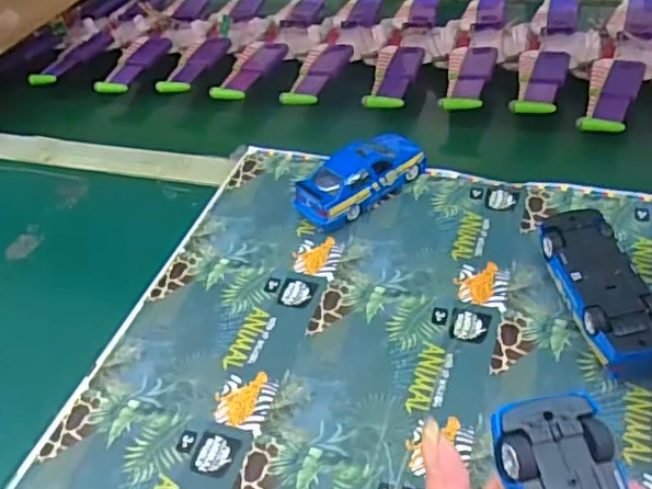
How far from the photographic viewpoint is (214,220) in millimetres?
608

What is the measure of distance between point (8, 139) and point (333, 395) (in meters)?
0.523

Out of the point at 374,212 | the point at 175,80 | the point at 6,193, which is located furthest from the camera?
the point at 175,80

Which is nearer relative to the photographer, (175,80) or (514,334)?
(514,334)

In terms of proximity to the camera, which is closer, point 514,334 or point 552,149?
point 514,334

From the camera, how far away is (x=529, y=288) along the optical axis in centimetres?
50.1

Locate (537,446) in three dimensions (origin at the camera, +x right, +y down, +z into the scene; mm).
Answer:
(95, 91, 287)

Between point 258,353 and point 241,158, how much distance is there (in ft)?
0.804

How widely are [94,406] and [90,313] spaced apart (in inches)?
4.00

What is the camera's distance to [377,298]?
0.515m

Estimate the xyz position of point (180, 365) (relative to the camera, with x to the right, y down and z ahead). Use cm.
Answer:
(-10.9, 9.1, 49.3)

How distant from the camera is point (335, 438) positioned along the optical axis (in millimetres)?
433

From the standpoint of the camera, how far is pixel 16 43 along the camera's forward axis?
2.751ft

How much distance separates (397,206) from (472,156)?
0.158 metres

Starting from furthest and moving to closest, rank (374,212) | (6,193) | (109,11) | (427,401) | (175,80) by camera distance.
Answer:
1. (109,11)
2. (175,80)
3. (6,193)
4. (374,212)
5. (427,401)

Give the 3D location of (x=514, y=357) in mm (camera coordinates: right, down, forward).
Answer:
(135, 81, 459)

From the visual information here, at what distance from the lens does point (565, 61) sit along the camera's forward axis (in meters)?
0.689

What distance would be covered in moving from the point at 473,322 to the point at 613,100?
30.7 centimetres

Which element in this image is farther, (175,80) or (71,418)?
(175,80)

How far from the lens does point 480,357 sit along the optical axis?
18.21 inches

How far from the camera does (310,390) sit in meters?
0.463

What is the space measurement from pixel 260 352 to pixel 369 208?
17.5 cm

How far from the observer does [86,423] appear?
1.538 feet
